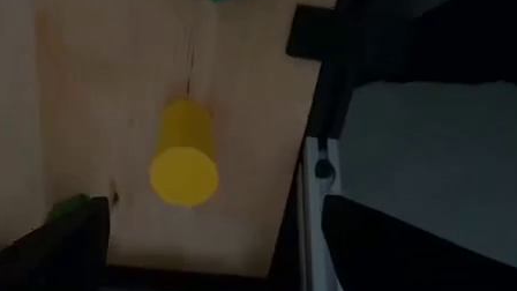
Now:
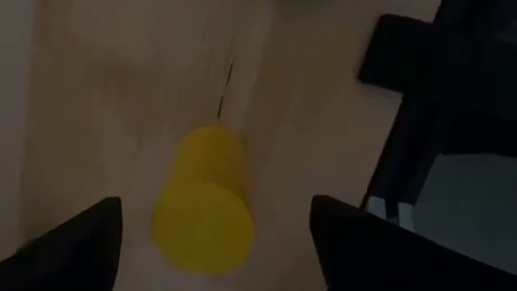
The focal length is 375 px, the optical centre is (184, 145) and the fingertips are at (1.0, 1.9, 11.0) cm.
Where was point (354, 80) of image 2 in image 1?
[284, 55]
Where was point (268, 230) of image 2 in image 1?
[234, 171]
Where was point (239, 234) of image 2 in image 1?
[208, 178]
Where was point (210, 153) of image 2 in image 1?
[184, 125]
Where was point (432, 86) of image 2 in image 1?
[339, 54]
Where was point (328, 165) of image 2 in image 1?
[273, 118]
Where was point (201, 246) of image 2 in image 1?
[184, 189]
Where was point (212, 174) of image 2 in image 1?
[187, 141]
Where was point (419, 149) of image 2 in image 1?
[338, 96]
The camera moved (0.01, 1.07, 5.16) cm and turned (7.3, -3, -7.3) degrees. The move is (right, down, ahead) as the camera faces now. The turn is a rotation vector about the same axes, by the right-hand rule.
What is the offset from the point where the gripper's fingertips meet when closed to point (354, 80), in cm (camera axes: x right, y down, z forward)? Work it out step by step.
In image 1: (284, 55)
Lens distortion: small
Corrected for the turn = (284, 55) rotated by (-7.3, 3, 7.3) degrees = (311, 118)
Shift in x = 311 − 354 = -43 px
Pixels from centre = 311 − 184 = 127 px
Depth = (focal length × move right − pixels from centre × move ahead) / shift = (375 × 0.01 − 127 × 5.16) / (-43) = (3.75 − 655.32) / (-43) = -651.57 / (-43) = 15.2 cm
Right of the camera = (x − centre x) × depth / focal length = (354 − 184) × 15.2 / 375 = 6.9 cm
Down from the camera = (y − centre y) × depth / focal length = (80 − 145) × 15.2 / 375 = -2.6 cm
From the fingertips = (right, down, depth) − fingertips = (6.9, -2.6, 15.2) − (1.0, 1.9, 11.0) = (5.9, -4.5, 4.2) cm
Between the fingers? no
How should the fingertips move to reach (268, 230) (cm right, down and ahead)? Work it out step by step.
In image 1: (234, 171)
Lens distortion: small
Corrected for the turn = (234, 171) rotated by (-7.3, 3, 7.3) degrees = (248, 228)
Shift in x = 248 − 268 = -20 px
Pixels from centre = 248 − 184 = 64 px
Depth = (focal length × move right − pixels from centre × move ahead) / shift = (375 × 0.01 − 64 × 5.16) / (-20) = (3.75 − 330.24) / (-20) = -326.49 / (-20) = 16.3 cm
Right of the camera = (x − centre x) × depth / focal length = (268 − 184) × 16.3 / 375 = 3.7 cm
Down from the camera = (y − centre y) × depth / focal length = (230 − 145) × 16.3 / 375 = 3.7 cm
From the fingertips = (right, down, depth) − fingertips = (3.7, 3.7, 16.3) − (1.0, 1.9, 11.0) = (2.7, 1.8, 5.3) cm
Between the fingers? no
